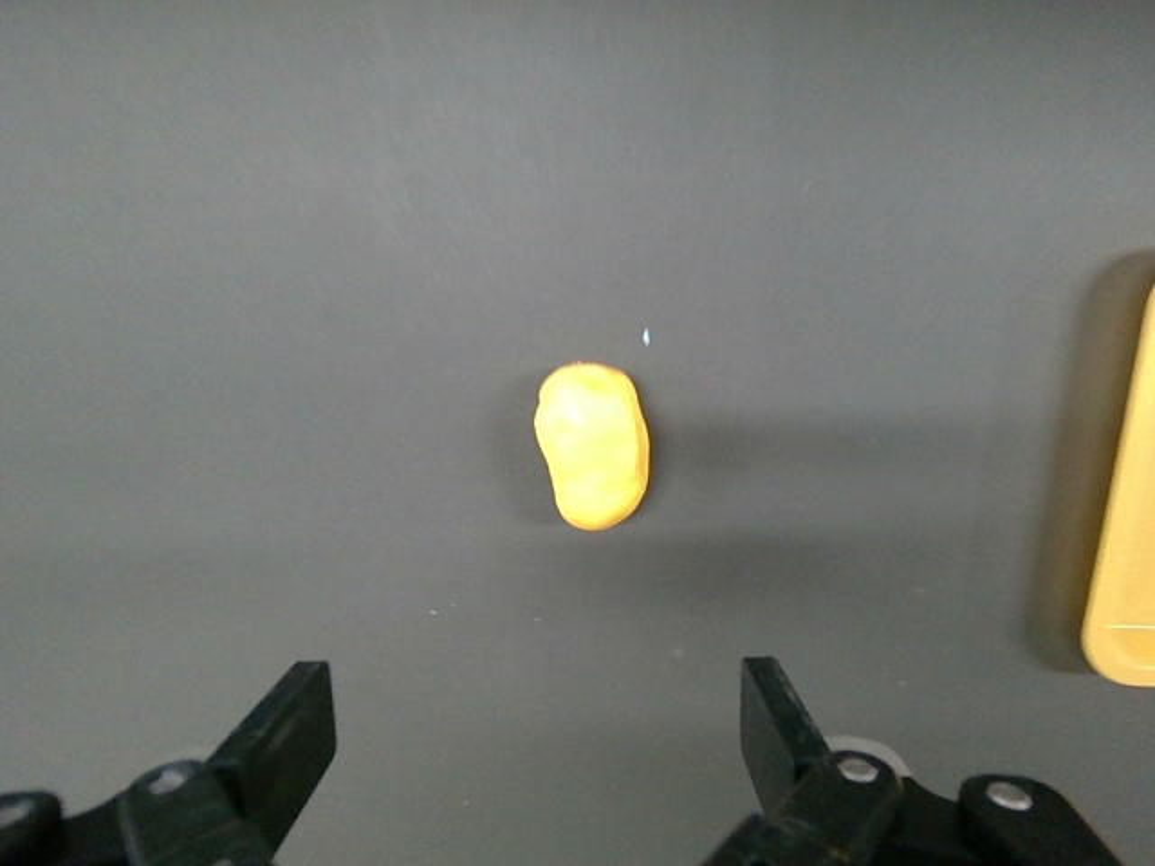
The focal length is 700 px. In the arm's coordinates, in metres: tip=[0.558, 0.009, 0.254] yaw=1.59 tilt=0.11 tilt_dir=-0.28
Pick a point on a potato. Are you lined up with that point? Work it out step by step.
Potato: at (592, 448)
Going straight down, the gripper lands at: (577, 475)
Offset right in the picture: about 0.008 m
Offset up in the picture: about 0.016 m
Picture right, in the arm's axes = (cos(yaw), sin(yaw)) = (cos(1.59), sin(1.59)) = (-0.019, 1.000)
Picture up, in the arm's axes = (-sin(yaw), cos(yaw)) = (-1.000, -0.019)
Move = offset right * picture right + offset up * picture up = 0.008 * (-0.019, 1.000) + 0.016 * (-1.000, -0.019) = (-0.016, 0.008) m
Goal = tip + move = (0.558, 0.009) + (-0.016, 0.008) = (0.542, 0.017) m
Distance to move = sqrt((-0.016)^2 + 0.008^2) = 0.018 m
Lined up (within 0.02 m)? 0.018 < 0.02, so yes
